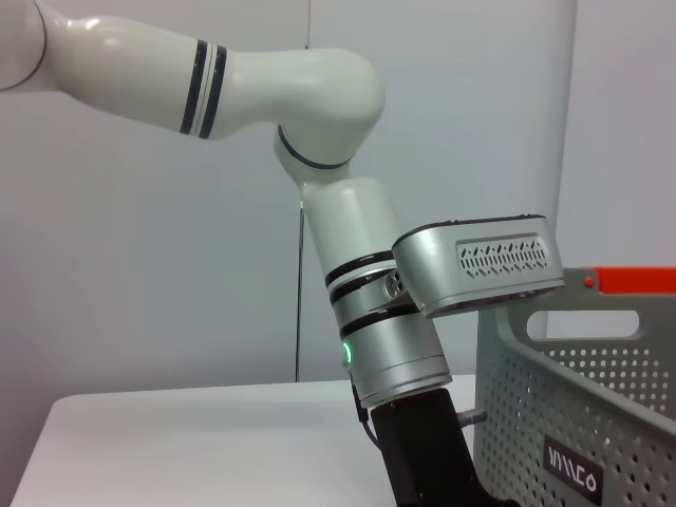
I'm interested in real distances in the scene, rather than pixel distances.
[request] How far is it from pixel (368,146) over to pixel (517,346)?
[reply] Estimated: 457 mm.
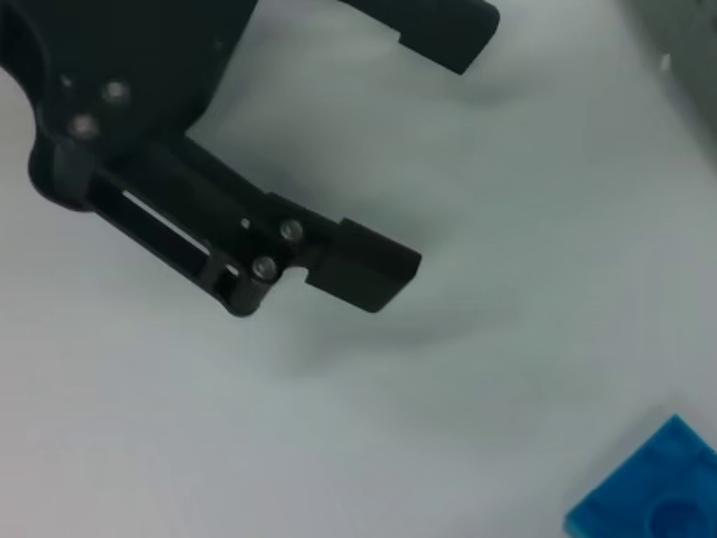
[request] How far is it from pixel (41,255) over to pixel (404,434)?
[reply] Estimated: 97 mm.
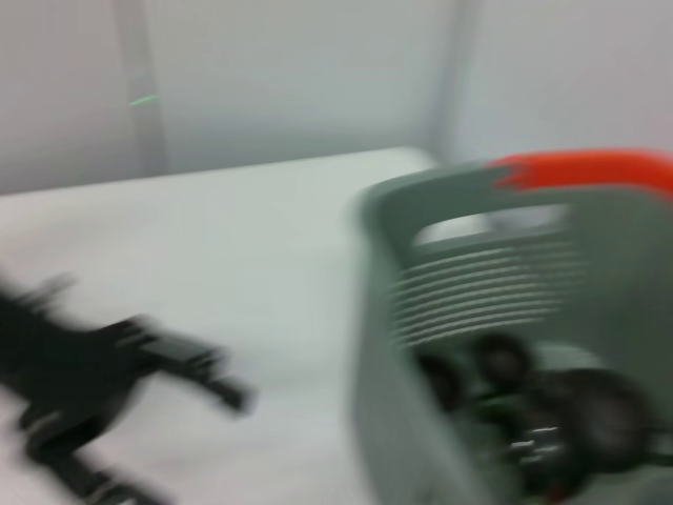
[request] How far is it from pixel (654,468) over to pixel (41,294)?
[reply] Estimated: 494 mm.
